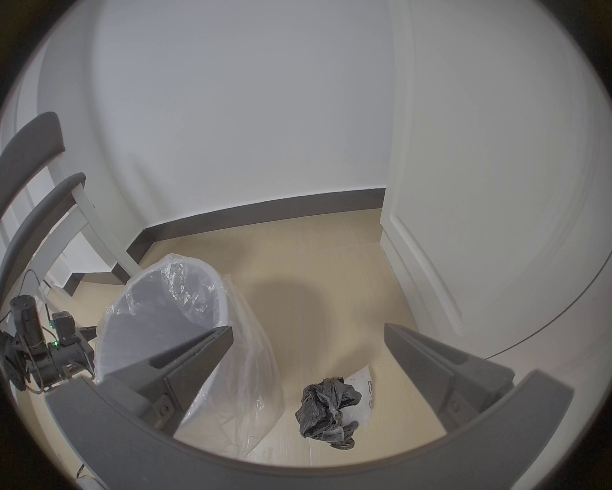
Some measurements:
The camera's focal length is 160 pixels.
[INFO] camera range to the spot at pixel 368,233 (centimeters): 55.4
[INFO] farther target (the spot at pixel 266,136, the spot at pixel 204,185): spot at pixel 204,185
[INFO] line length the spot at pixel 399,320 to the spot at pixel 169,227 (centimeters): 96.5
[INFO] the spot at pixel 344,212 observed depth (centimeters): 65.8
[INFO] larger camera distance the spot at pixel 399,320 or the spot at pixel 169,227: spot at pixel 169,227
